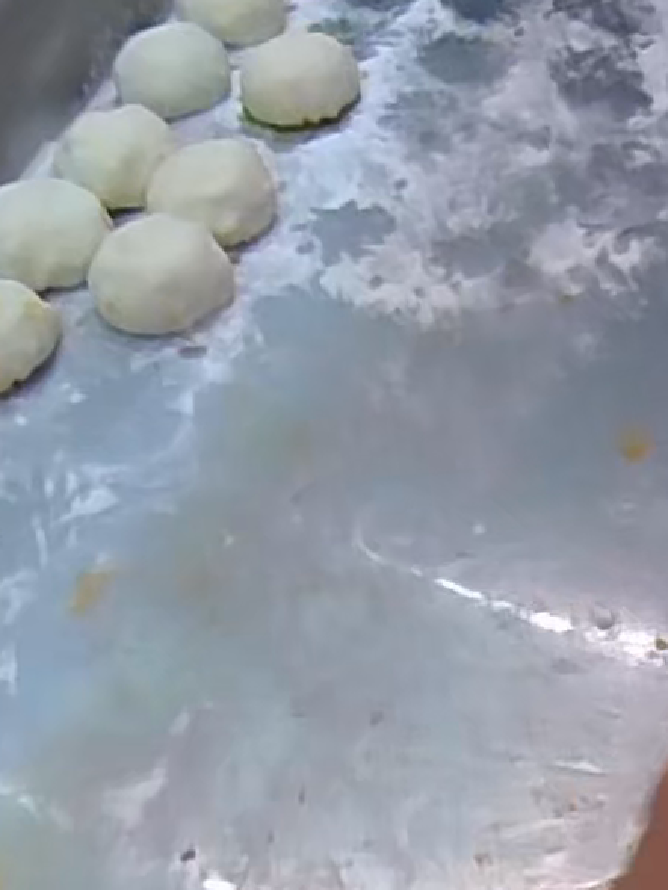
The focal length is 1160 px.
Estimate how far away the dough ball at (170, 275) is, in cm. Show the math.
Edges: (87, 275), (234, 275)
Physical size ~ 8.0 cm
Apparent size = 234 - 87 = 147 px
Distance from the camera = focal length * physical size / apparent size = 1160 * 8.0 / 147 = 63.1 cm
